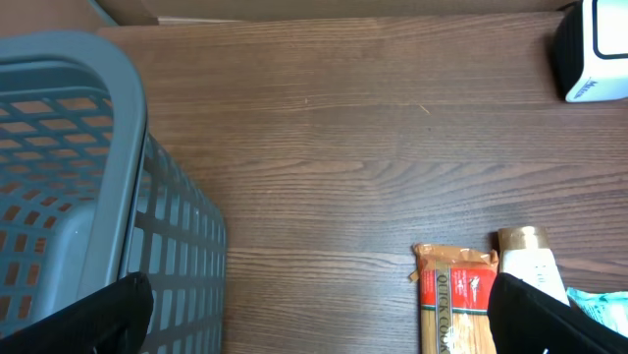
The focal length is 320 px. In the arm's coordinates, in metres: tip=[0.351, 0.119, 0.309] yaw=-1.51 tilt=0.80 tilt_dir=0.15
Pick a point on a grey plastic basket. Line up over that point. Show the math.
Grey plastic basket: pixel (108, 215)
Where the gripper would land: (335, 292)
Error right in the image ≈ -0.099 m
Error up in the image ≈ 0.031 m
Image right, in the arm's axes = (cos(yaw), sin(yaw)) = (cos(-1.51), sin(-1.51)) = (0.061, -0.998)
Image up, in the arm's axes = (-sin(yaw), cos(yaw)) = (0.998, 0.061)
Move = error right × image right + error up × image up = -0.099 × (0.061, -0.998) + 0.031 × (0.998, 0.061) = (0.025, 0.101) m
Goal = tip + move = (0.351, 0.119) + (0.025, 0.101) = (0.376, 0.220) m
Distance to move = √(0.025² + 0.101²) = 0.104 m
Lined up before the move (within 0.02 m)? 0.104 ≥ 0.02, so no
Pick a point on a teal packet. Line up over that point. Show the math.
Teal packet: pixel (604, 306)
Where the gripper would land: (335, 292)
Error right in the image ≈ 0.284 m
Error up in the image ≈ -0.011 m
Image right, in the arm's axes = (cos(yaw), sin(yaw)) = (cos(-1.51), sin(-1.51)) = (0.061, -0.998)
Image up, in the arm's axes = (-sin(yaw), cos(yaw)) = (0.998, 0.061)
Move = error right × image right + error up × image up = 0.284 × (0.061, -0.998) + (-0.011) × (0.998, 0.061) = (0.006, -0.284) m
Goal = tip + move = (0.351, 0.119) + (0.006, -0.284) = (0.357, -0.165) m
Distance to move = √(0.006² + (-0.284)²) = 0.284 m
Lined up before the move (within 0.02 m)? 0.284 ≥ 0.02, so no
